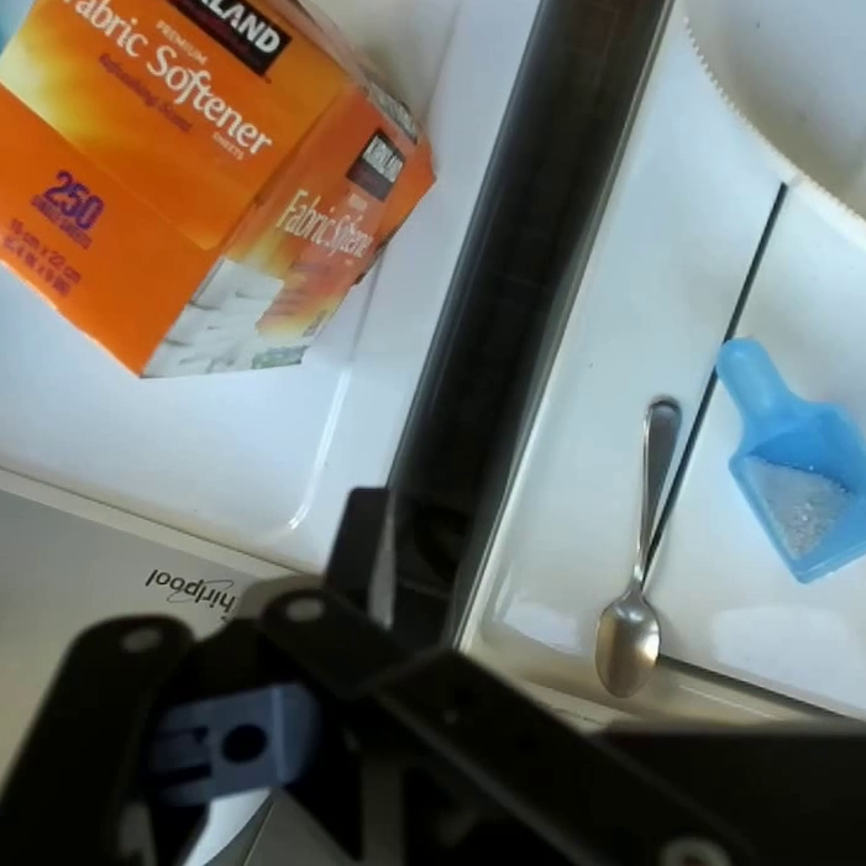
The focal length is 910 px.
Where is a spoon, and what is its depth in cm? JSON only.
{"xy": [628, 626], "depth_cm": 50.2}
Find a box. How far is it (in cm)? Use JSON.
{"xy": [183, 166], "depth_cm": 30.1}
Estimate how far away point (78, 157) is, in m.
0.305
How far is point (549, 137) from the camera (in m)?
0.480
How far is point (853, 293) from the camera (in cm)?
47.3
